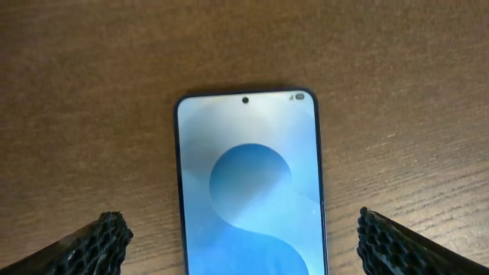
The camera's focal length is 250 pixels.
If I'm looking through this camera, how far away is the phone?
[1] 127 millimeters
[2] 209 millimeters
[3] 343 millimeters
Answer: [1] 127 millimeters
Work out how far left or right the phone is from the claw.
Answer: 3 millimeters to the right.
